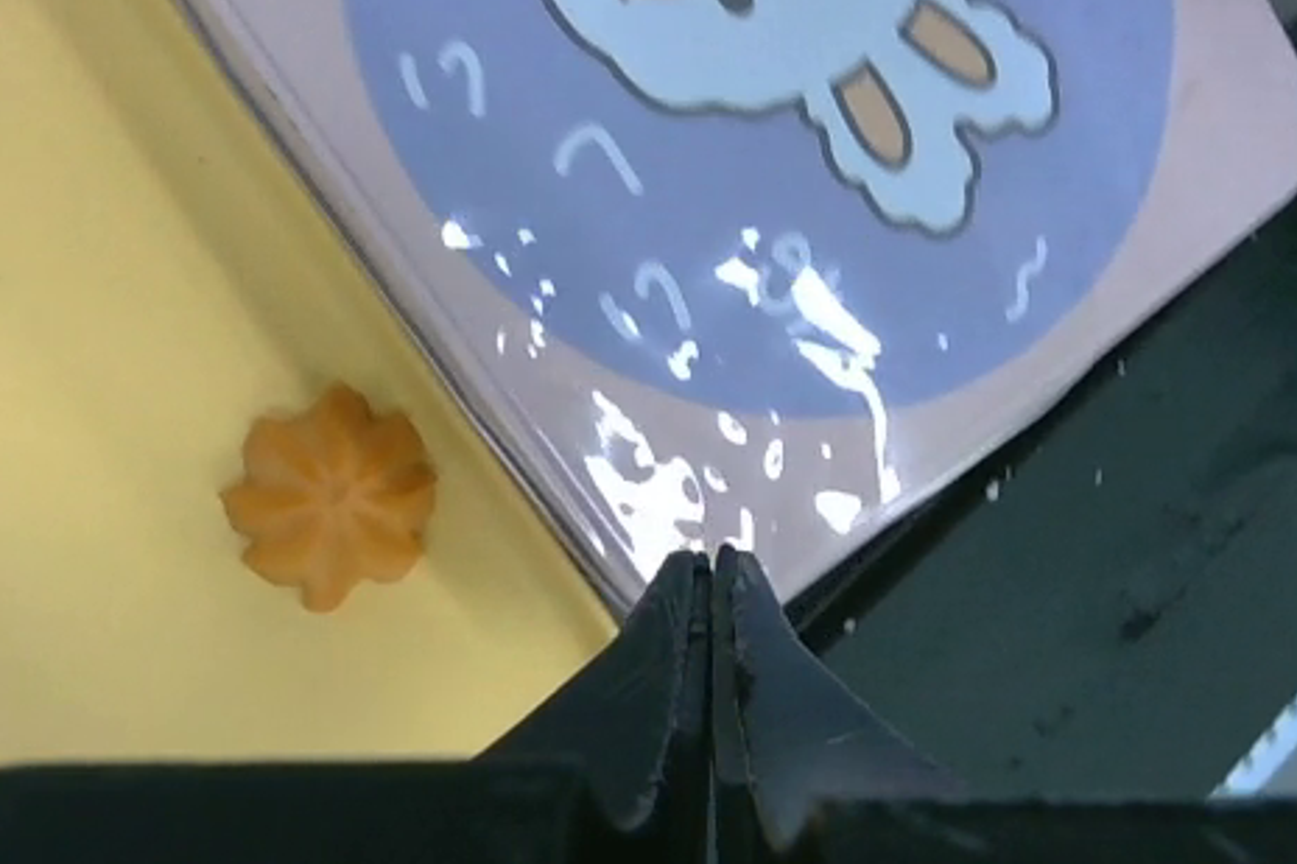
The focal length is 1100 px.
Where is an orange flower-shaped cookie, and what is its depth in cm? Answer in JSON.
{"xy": [334, 504], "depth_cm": 22.4}
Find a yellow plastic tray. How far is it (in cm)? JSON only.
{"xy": [65, 269], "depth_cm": 21.4}
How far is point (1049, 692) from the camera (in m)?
0.291
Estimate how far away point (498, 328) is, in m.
0.184
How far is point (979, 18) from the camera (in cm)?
21.0
